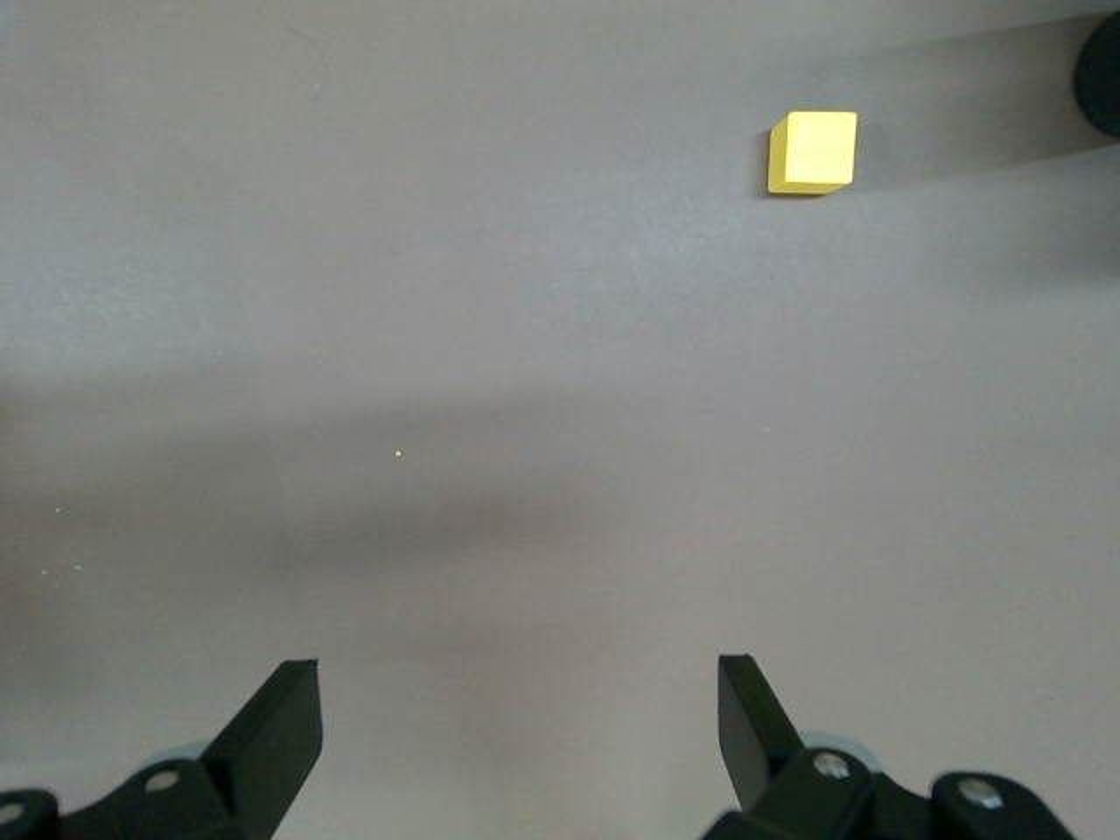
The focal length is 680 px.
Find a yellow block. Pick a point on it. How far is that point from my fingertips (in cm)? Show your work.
Where the fingertips would meet: at (519, 669), depth ≈ 16.4 cm
Yellow block: at (811, 140), depth ≈ 48.6 cm
Ahead = object depth − fingertip depth = 48.6 − 16.4 = 32.2 cm
Right of the fingertips ≈ 18.9 cm
Down from the fingertips ≈ -26.4 cm
Straight-line distance = √(ahead² + right² + down²) = √(32.2² + 18.9² + (-26.4)²) = 45.7 cm
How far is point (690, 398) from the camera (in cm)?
56.6
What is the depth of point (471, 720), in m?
0.623
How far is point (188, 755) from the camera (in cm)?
63.5
